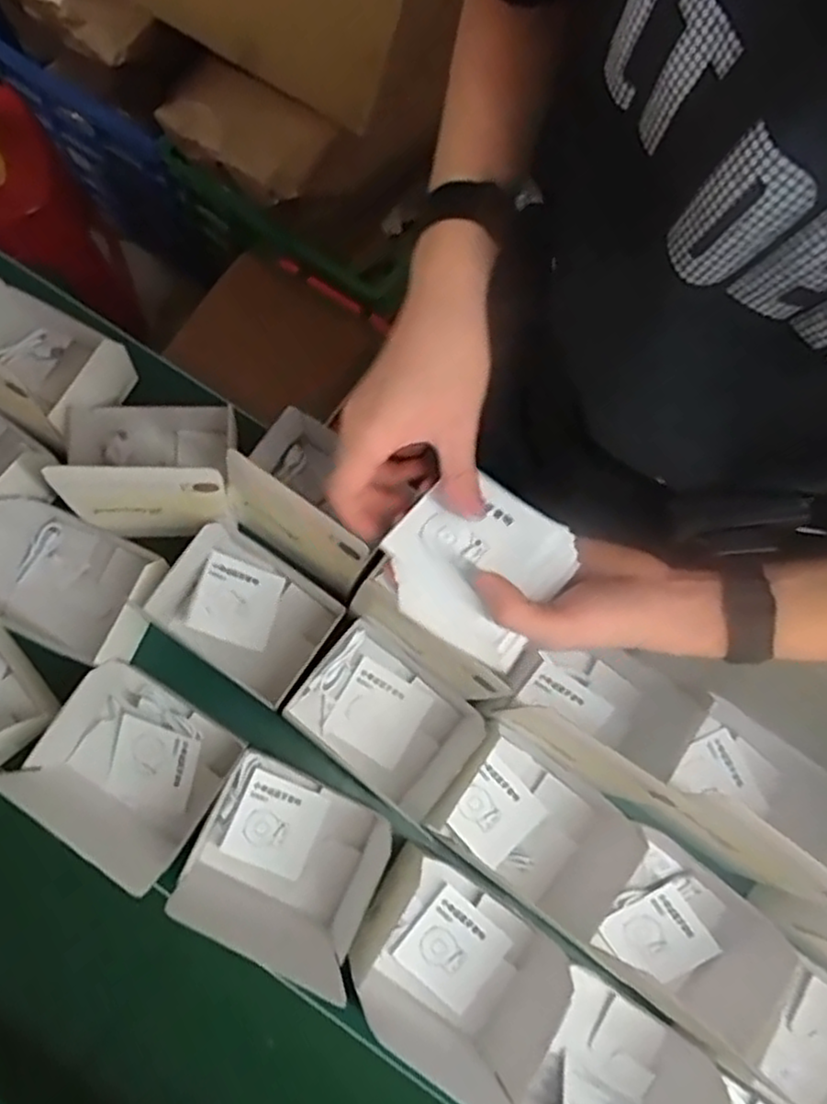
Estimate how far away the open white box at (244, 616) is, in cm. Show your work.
Endpoints: (172, 564), (311, 664)
Real span: about 17.3 cm
Span in pixels = sqrt((311 - 172)^2 + (664 - 564)^2) = 171 px
Focal length: about 720 px
Depth = focal length * real span / span in pixels = 720 * 17.3 / 171 = 72.8 cm
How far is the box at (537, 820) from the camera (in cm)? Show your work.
Endpoints: (462, 773), (620, 891)
Real span: about 17.9 cm
Span in pixels = sqrt((620 - 462)^2 + (891 - 773)^2) = 197 px
Depth = focal length * real span / span in pixels = 720 * 17.9 / 197 = 65.4 cm
